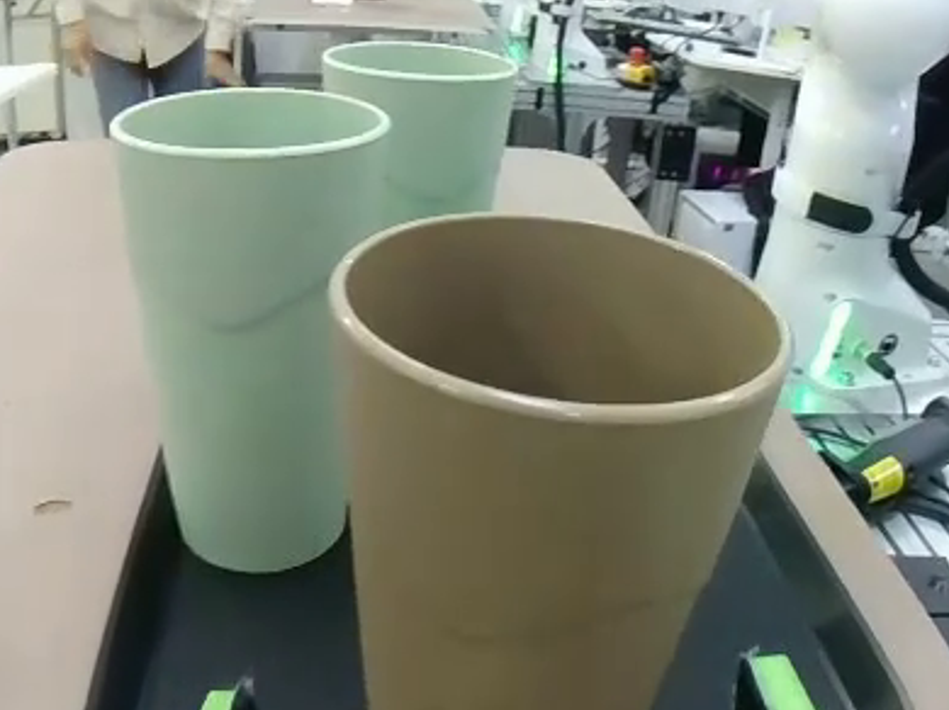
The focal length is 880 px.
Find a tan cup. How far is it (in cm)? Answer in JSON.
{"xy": [483, 431], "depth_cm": 13.0}
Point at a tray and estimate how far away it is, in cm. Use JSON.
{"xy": [191, 626], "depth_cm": 28.3}
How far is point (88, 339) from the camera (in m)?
0.446
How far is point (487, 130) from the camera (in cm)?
35.9
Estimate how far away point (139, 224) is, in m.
0.238
